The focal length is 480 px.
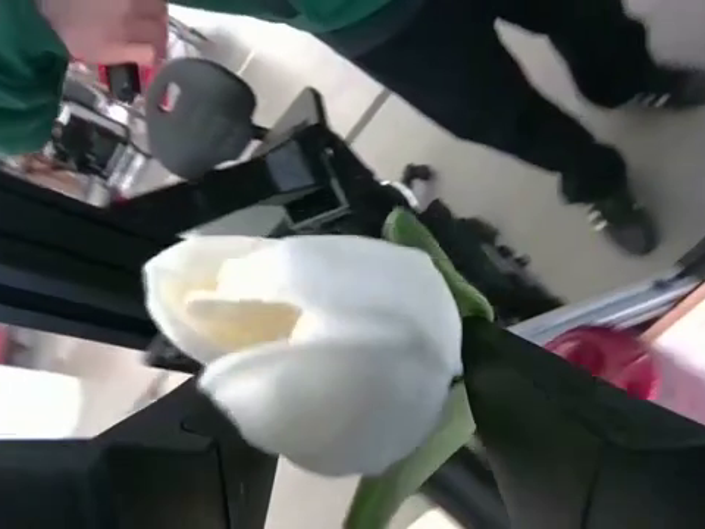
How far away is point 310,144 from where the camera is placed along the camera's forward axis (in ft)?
1.348

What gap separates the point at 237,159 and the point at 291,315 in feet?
4.527

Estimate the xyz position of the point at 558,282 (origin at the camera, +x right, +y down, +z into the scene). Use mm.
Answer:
(517, 46, 1209)

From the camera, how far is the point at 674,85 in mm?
1157

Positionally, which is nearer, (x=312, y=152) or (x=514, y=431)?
(x=514, y=431)

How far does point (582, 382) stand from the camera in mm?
74

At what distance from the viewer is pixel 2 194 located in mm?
124

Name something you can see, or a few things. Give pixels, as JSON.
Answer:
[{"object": "green leaf", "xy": [422, 453]}]

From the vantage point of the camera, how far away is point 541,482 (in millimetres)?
74

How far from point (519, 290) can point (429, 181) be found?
4.204 ft

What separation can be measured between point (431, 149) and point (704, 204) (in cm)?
88.1

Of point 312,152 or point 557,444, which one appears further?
point 312,152

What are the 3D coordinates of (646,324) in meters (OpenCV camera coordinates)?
(0.192, 0.039, 0.314)

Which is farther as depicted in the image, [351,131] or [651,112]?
[351,131]

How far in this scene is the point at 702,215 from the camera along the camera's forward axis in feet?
3.376

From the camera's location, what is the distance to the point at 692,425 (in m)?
0.062

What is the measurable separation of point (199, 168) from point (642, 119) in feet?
3.852

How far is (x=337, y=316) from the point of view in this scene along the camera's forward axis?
0.070 meters
